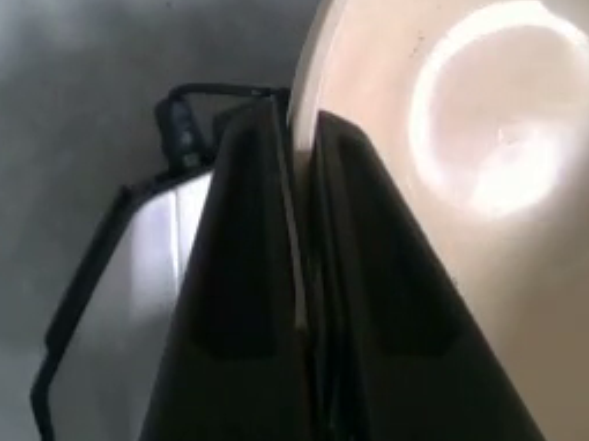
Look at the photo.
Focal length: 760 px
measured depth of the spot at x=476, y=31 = 16.0 centimeters
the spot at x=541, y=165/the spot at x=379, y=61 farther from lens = The spot at x=541, y=165
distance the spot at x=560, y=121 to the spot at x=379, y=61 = 4.8 centimeters
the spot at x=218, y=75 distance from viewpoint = 69.4 centimeters
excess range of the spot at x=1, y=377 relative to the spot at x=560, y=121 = 55.1 centimeters
